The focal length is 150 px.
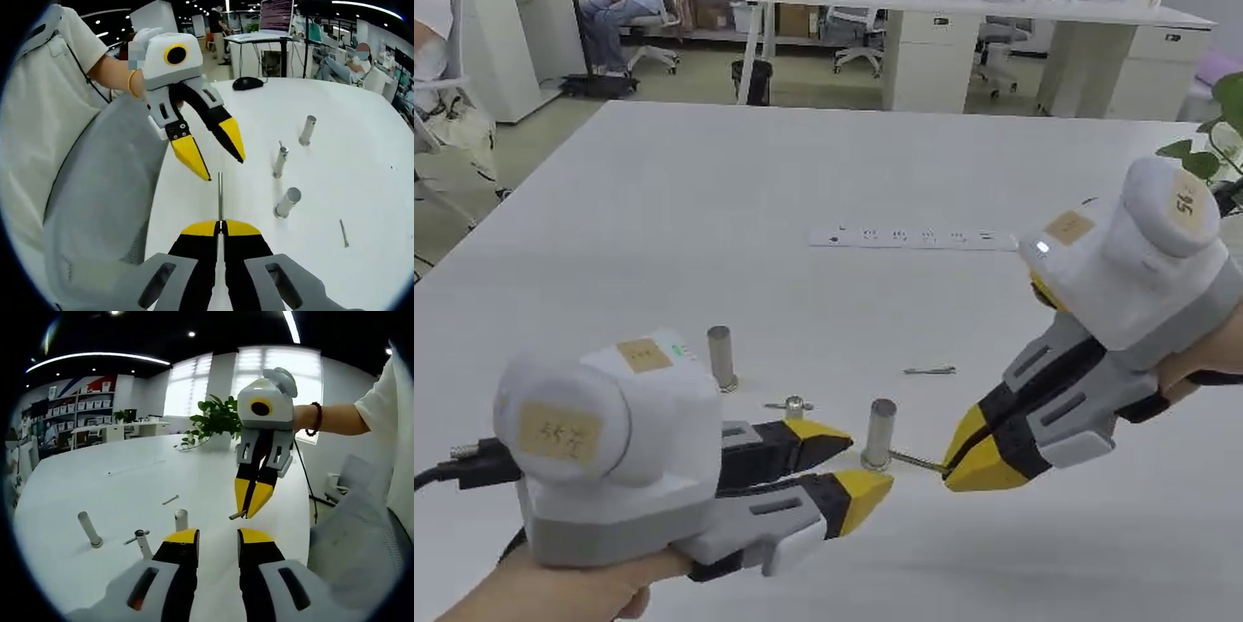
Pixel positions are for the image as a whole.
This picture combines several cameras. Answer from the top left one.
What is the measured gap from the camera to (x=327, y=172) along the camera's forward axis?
0.652 feet

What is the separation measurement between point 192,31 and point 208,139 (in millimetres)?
5614

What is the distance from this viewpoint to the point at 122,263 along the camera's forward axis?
0.187 meters

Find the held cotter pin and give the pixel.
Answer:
[220, 191]

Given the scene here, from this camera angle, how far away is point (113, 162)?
0.779 feet

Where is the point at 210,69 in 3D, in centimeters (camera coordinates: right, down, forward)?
(5.6, -194.2, 288.7)

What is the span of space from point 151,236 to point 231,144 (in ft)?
0.638

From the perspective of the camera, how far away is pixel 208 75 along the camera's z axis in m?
2.614

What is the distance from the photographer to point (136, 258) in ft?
0.736

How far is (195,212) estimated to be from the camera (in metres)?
0.216

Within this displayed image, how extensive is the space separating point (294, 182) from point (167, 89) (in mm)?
240

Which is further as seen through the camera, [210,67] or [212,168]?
[210,67]

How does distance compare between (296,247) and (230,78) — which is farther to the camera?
(230,78)

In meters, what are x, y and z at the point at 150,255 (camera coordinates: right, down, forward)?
(-0.094, 0.159, 0.179)

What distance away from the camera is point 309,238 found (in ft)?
0.473

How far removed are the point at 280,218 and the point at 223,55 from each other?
373.9 centimetres

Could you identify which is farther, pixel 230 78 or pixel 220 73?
pixel 220 73

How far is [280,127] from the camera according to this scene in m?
0.296
